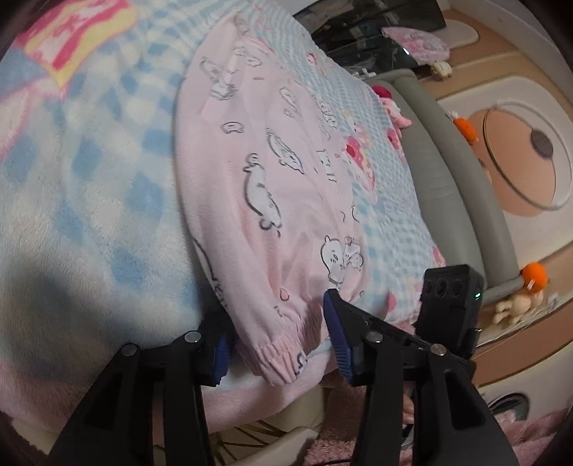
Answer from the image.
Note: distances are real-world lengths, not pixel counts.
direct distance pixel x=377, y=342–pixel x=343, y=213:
0.15 meters.
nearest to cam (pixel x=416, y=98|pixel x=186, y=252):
Pixel x=186, y=252.
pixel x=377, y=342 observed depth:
0.07 meters.
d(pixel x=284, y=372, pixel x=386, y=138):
0.97 meters.
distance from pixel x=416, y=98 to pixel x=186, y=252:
1.61 meters.
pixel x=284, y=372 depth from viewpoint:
0.09 meters.
